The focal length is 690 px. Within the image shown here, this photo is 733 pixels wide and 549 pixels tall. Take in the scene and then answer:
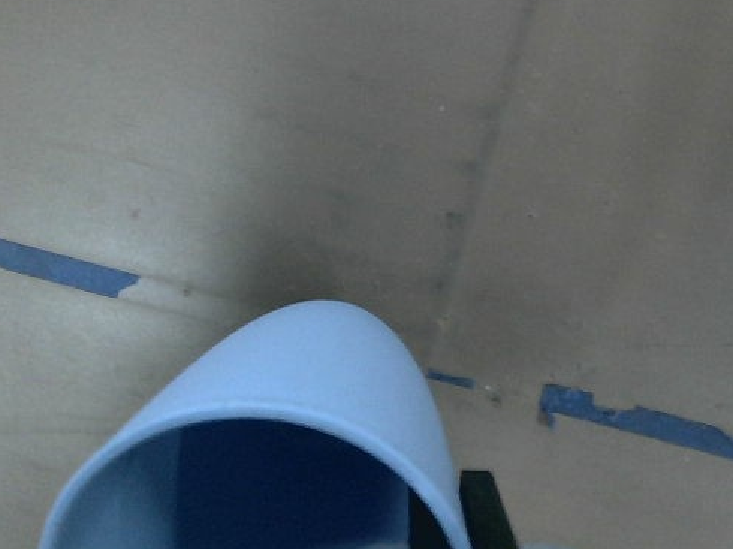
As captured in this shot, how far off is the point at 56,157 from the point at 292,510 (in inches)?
5.56

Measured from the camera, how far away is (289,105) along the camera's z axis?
0.23m

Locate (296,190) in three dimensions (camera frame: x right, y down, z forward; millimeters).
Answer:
(-24, -29, 238)

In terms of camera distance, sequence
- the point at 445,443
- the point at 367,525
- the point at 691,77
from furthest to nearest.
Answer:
the point at 691,77 > the point at 367,525 > the point at 445,443

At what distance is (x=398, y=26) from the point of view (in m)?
0.23

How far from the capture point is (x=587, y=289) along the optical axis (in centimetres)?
23.8

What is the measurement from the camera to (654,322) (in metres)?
0.24

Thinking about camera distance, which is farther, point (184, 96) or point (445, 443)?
point (184, 96)

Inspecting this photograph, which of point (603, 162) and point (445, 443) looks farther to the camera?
point (603, 162)

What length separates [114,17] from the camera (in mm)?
232

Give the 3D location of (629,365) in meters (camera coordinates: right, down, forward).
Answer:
(0.093, 0.032, 0.241)

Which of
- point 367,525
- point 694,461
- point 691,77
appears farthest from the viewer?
point 694,461

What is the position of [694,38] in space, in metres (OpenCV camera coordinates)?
(0.110, -0.079, 0.223)

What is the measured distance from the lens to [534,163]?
23.2cm

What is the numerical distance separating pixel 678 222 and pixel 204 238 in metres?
0.16

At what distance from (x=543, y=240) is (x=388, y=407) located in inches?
4.24

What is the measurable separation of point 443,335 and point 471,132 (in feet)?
0.23

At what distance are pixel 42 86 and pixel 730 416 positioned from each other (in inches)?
10.43

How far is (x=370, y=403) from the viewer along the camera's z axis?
15.0cm

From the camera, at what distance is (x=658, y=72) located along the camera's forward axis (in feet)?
0.74

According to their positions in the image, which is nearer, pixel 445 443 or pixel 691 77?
pixel 445 443

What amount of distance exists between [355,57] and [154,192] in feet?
0.27

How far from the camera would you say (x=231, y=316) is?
24.6 cm
